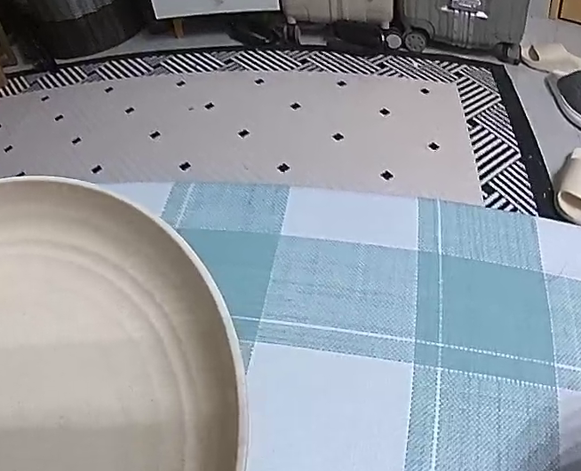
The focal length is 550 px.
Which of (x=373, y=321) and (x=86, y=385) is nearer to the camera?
(x=86, y=385)

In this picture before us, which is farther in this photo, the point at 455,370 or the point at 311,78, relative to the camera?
the point at 311,78

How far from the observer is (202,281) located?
0.521 feet

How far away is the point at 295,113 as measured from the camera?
4.305ft

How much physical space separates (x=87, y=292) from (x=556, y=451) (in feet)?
0.734

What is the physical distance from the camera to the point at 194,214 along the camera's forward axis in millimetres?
349

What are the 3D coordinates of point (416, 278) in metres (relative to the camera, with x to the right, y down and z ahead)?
(0.071, 0.021, 0.305)

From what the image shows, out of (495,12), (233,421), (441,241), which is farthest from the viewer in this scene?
(495,12)

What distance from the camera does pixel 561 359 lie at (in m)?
0.266

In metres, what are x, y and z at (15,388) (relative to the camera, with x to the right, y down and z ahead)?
(-0.093, 0.049, 0.162)

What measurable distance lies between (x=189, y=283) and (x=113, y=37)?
1763 mm

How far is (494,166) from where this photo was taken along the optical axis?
116.8cm

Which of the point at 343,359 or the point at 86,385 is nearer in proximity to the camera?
the point at 86,385

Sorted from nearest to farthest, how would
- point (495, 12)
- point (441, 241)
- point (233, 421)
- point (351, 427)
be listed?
1. point (233, 421)
2. point (351, 427)
3. point (441, 241)
4. point (495, 12)

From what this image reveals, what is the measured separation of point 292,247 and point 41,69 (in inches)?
65.95

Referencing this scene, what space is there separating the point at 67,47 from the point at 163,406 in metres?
1.802

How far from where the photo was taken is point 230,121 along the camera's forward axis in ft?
4.281

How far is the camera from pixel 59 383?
0.163 m

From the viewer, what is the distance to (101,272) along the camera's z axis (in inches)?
7.16

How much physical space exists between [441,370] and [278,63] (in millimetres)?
1365

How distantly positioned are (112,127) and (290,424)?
1.235 metres

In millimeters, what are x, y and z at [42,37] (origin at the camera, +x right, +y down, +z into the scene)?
(-794, -743, 1674)

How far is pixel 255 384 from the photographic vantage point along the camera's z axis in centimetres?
26.0
